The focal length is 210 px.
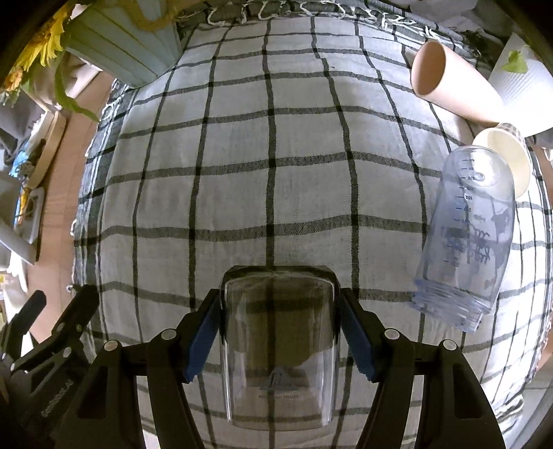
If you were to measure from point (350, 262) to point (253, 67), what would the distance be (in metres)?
0.21

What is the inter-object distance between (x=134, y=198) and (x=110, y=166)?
67 mm

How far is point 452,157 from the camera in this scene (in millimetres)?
136

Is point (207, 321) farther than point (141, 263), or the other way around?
point (141, 263)

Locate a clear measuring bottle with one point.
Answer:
[466, 241]

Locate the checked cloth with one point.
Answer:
(276, 155)

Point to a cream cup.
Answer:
(508, 155)

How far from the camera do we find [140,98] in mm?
180

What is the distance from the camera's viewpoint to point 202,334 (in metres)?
0.07

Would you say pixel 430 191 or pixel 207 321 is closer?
pixel 207 321

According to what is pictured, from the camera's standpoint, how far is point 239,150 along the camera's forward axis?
0.16m

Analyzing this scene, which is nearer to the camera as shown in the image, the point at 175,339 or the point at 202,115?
the point at 175,339

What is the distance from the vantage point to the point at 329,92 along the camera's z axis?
160mm

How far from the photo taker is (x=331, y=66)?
0.537 feet

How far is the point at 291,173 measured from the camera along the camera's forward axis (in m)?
0.15

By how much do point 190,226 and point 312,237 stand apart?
0.09 meters

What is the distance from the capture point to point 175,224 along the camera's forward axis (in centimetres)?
15.5

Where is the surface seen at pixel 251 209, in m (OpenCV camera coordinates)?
(-0.020, -0.019, 0.151)

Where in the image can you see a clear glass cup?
(279,349)

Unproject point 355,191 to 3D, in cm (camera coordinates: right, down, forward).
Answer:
(5.6, -3.3, 14.7)

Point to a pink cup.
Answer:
(452, 86)

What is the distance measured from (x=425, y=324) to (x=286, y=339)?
0.408 feet
